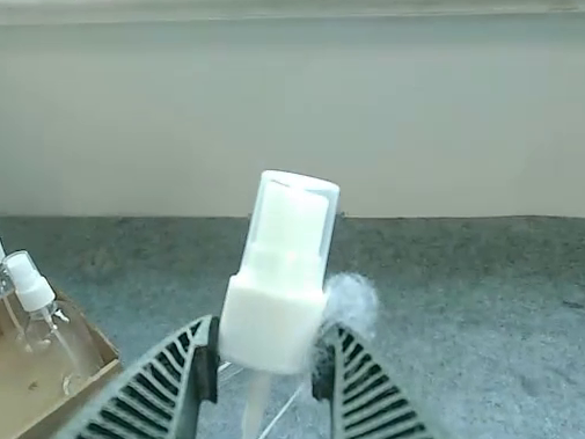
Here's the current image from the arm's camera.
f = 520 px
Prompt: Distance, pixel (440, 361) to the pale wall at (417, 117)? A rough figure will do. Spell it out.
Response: twenty-four centimetres

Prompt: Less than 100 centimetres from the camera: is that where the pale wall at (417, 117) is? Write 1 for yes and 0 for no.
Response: 1

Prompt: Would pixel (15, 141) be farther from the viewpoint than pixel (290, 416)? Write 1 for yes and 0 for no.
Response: 1

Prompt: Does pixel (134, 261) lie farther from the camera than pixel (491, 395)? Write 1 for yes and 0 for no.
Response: 1

